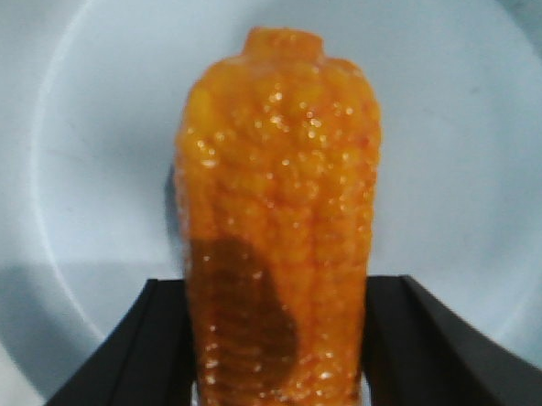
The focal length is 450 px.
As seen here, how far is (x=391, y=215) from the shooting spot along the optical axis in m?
0.135

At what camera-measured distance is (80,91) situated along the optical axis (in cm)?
13.1

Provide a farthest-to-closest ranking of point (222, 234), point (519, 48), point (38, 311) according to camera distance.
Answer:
point (38, 311)
point (519, 48)
point (222, 234)

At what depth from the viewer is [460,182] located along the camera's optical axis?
13.1cm

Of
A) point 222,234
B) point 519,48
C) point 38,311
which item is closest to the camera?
point 222,234

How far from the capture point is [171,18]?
0.405ft

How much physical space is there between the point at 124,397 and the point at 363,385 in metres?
0.058

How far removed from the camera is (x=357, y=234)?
8.9 centimetres

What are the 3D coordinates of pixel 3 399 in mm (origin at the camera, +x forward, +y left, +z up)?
(151, 88, -64)

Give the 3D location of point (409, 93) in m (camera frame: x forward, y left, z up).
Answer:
(0.125, -0.039, 0.031)

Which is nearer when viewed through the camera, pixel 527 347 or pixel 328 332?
pixel 328 332

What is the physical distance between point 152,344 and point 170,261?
0.188 feet

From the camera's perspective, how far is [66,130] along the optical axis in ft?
0.439

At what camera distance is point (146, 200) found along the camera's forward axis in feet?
0.453

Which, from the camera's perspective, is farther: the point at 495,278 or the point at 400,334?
the point at 495,278

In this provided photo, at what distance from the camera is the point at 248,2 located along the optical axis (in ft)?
0.398

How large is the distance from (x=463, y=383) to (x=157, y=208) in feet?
0.314

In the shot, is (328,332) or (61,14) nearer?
(328,332)

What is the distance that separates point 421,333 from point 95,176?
0.101 m

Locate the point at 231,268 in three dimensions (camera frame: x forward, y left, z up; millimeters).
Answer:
(87, 8, -13)

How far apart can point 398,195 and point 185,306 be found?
70mm

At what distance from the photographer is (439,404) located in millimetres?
75

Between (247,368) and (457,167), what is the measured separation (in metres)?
0.082
